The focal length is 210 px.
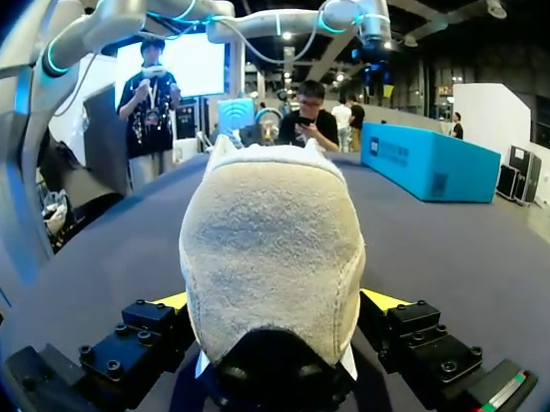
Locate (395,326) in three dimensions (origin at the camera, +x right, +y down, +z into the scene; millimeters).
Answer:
(48, 48, 64)

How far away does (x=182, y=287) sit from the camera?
0.17m

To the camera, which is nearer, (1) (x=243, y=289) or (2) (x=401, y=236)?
(1) (x=243, y=289)

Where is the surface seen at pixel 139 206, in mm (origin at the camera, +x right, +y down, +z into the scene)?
(-266, -3, 349)

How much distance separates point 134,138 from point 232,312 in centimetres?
157.3

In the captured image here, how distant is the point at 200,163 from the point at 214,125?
430.2 centimetres

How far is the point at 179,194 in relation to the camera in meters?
0.40

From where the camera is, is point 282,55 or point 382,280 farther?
point 282,55

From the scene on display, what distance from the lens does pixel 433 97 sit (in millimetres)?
4499

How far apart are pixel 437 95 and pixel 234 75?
6004 mm

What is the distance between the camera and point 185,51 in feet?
4.57

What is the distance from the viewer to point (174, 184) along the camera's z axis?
1.543 ft

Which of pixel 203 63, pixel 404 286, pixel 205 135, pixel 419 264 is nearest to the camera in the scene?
pixel 404 286

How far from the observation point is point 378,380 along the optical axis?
8.2cm

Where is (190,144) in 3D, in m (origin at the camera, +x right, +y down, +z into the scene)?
(-1.934, -1.423, 4.375)

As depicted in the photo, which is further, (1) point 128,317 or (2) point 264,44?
(2) point 264,44

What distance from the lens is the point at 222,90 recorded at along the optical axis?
1.63 metres

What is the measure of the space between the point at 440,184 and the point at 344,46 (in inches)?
252.12

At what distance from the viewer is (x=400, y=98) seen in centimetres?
526.5

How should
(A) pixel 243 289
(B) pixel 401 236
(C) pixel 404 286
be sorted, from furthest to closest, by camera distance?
(B) pixel 401 236 > (C) pixel 404 286 > (A) pixel 243 289

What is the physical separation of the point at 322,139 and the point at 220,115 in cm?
229.5

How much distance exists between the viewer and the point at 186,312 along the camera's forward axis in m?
0.09

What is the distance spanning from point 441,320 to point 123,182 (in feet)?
8.94
